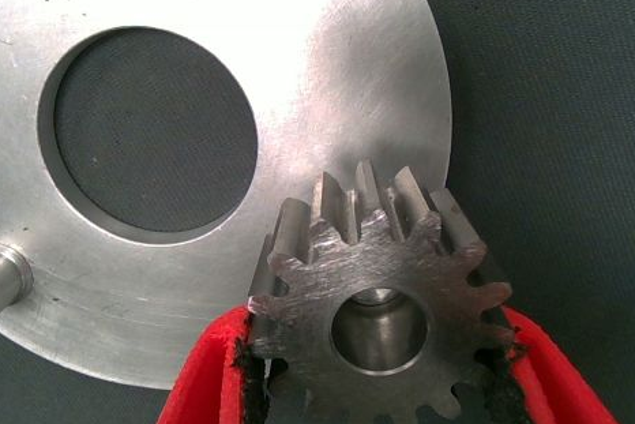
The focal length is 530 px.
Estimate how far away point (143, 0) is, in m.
0.11
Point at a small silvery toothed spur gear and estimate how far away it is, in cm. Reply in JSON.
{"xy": [365, 303], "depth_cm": 8.9}
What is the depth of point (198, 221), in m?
0.13
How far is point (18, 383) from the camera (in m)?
0.15
